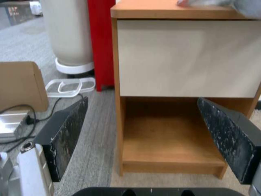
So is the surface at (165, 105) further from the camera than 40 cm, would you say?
Yes.

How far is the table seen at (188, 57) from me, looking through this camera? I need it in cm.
About 31.0 cm.

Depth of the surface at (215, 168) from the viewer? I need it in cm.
About 48.9 cm.

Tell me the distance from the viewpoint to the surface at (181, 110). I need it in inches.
About 26.1 in.

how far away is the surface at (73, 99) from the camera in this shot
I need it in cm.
About 85.4 cm.

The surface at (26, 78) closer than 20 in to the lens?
No.

